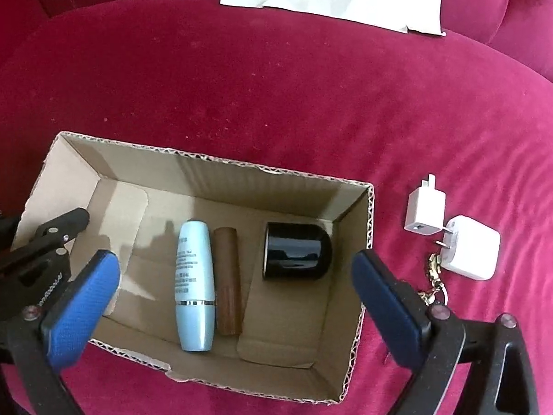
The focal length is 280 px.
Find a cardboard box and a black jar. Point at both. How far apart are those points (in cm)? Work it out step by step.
Cardboard box: at (353, 215), depth: about 16.2 cm
Black jar: at (298, 250), depth: about 16.4 cm
Gap across the image: about 4.0 cm
Depth gap = 16.4 - 16.2 = 0.2 cm
Straight-line distance = sqrt(gap across the image^2 + depth gap^2) = sqrt(4.0^2 + 0.2^2) = 4.0 cm
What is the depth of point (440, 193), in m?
0.178
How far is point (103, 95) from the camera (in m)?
0.267
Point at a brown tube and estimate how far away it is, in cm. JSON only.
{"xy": [230, 286], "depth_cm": 17.0}
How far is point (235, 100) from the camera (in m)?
0.251
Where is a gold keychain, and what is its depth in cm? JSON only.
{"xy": [433, 281], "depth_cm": 17.0}
